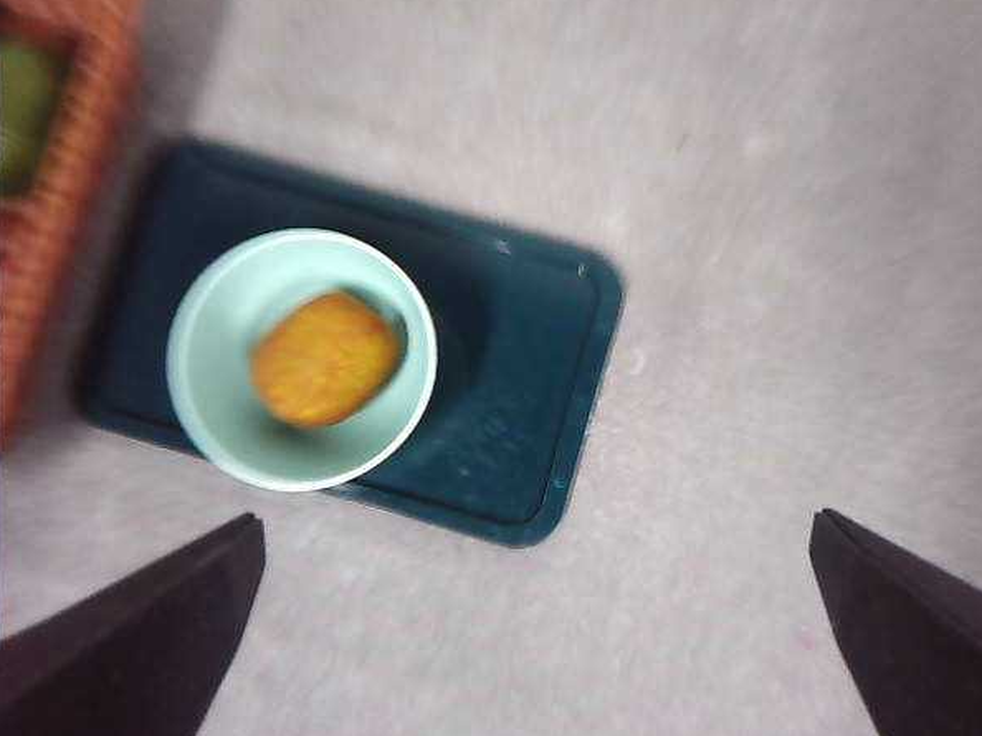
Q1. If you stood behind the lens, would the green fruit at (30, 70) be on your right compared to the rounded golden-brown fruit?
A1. no

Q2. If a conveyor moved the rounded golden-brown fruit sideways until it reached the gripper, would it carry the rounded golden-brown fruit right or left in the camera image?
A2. right

